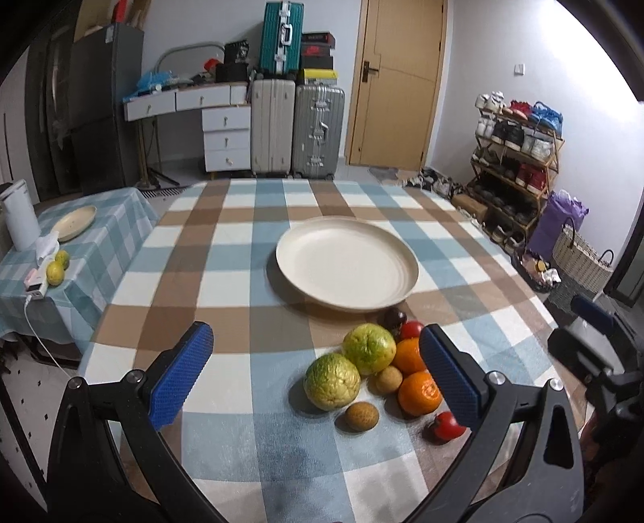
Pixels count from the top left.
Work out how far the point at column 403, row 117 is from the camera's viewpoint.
Around 250.6cm.
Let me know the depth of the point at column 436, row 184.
I'd estimate 224.5cm.
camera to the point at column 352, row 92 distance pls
The depth is 225.7cm.
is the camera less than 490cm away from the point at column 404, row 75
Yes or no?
yes
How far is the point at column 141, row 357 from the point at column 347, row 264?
It's about 34.1cm.
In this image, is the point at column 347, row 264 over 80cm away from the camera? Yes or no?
no
